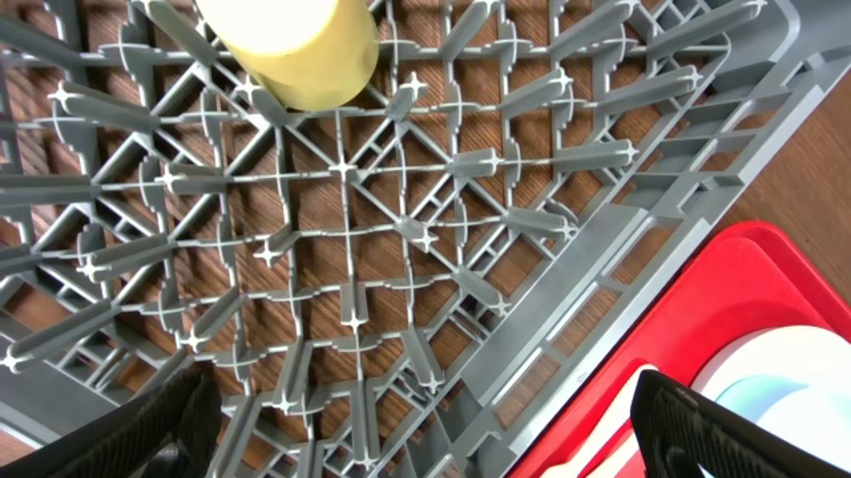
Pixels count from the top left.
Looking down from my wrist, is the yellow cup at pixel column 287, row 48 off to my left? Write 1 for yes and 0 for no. 1
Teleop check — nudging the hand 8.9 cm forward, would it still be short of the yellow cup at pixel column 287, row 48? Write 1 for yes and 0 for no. 1
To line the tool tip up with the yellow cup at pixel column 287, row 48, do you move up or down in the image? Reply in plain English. For the fingers to point right at the yellow cup at pixel column 287, row 48, the wrist-cam view says move up.
